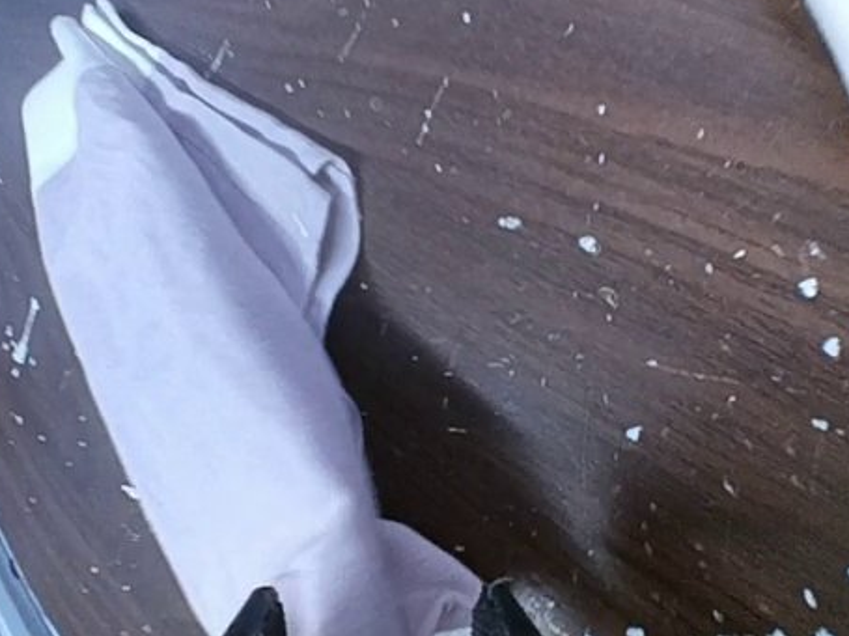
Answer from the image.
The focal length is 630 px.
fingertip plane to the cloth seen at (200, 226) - 9 centimetres
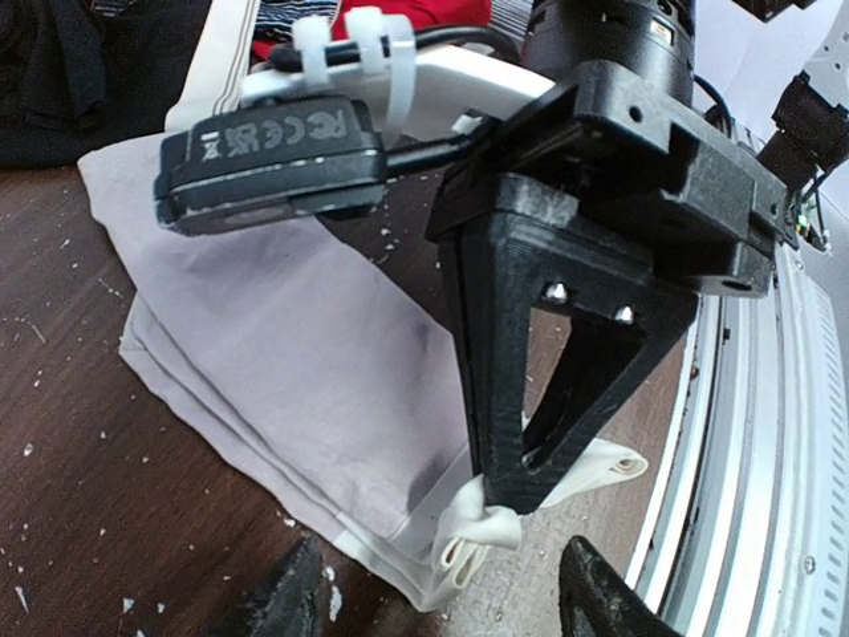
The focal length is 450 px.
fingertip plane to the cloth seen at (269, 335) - 8 centimetres
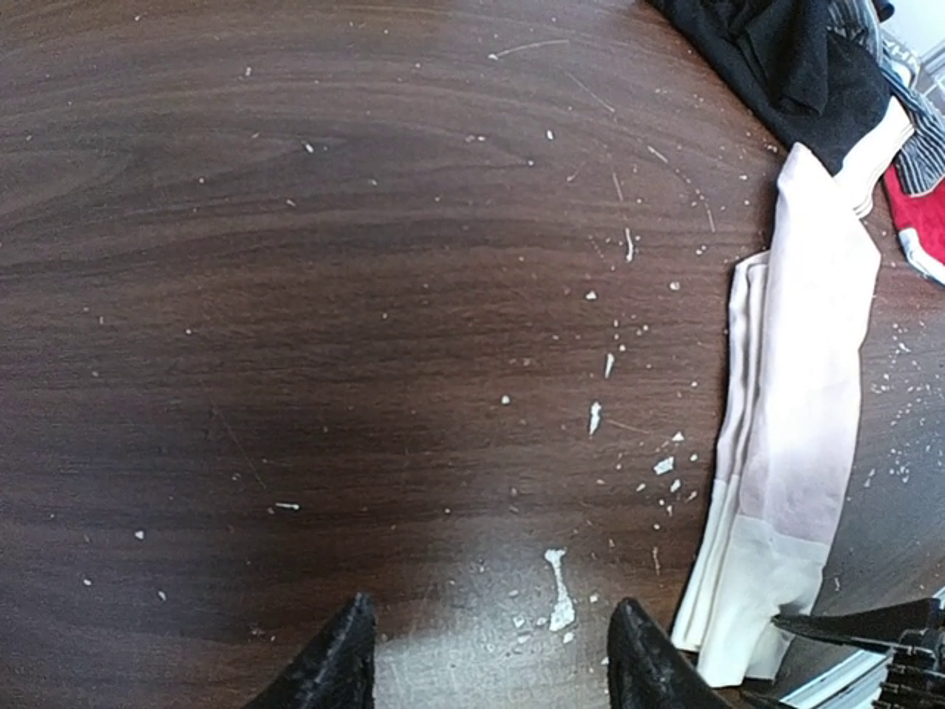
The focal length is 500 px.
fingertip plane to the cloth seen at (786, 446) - 11 centimetres
